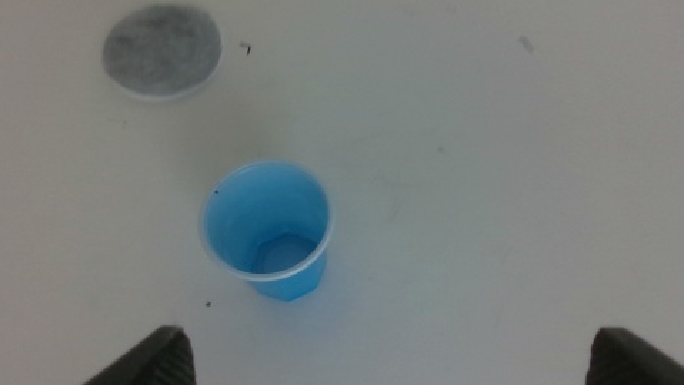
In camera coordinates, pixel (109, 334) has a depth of 393 millimetres.
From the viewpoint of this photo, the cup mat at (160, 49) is 468 millimetres away.
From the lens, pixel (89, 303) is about 401 millimetres away.
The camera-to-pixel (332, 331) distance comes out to 390 millimetres.
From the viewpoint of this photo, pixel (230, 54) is 470 millimetres away.
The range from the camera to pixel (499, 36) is 476 millimetres.
